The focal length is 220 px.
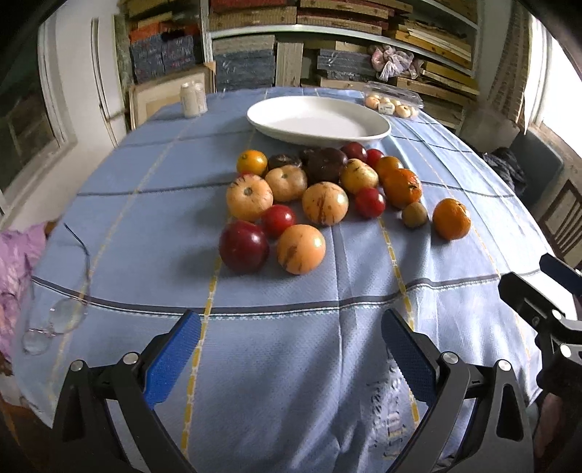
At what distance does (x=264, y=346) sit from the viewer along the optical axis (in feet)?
0.475

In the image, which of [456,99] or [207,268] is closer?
[207,268]

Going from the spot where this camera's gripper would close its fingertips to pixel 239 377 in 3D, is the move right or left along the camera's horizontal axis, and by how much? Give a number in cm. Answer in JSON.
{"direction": "left", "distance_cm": 3.5}

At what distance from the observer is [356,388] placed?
0.399 feet

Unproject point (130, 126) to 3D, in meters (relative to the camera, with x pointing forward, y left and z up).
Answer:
(1.158, 1.211, 0.906)

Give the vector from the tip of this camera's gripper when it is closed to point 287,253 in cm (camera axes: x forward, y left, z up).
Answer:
(3.9, 0.4, 3.0)

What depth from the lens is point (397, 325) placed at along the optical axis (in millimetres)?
93

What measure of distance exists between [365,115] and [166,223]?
1.387ft

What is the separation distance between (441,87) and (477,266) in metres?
1.628

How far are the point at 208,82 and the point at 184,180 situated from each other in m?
1.300

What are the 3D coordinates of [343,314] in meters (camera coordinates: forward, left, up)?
(0.160, -0.038, -0.050)

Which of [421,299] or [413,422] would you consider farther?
[421,299]

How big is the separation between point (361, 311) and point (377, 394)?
2.59 inches

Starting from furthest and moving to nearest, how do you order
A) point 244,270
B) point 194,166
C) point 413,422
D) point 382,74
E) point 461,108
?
1. point 461,108
2. point 382,74
3. point 194,166
4. point 244,270
5. point 413,422

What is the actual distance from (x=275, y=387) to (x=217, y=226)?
0.159m

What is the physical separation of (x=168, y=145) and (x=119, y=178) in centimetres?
11.6

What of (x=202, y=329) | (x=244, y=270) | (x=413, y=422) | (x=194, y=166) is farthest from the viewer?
(x=194, y=166)

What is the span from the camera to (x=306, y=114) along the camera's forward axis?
1.370 ft

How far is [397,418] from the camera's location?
0.102 metres

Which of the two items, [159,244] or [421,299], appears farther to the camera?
[159,244]

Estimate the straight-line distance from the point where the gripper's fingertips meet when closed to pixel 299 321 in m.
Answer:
0.034

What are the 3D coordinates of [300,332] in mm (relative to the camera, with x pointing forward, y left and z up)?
(152, -6, -61)

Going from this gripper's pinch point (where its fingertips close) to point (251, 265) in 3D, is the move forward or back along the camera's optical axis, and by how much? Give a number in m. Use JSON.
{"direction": "forward", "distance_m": 0.043}

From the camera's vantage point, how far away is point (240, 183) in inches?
8.14

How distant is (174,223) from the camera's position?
0.221 metres

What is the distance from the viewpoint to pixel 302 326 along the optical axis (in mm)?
155

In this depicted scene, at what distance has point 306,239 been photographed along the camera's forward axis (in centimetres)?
17.1
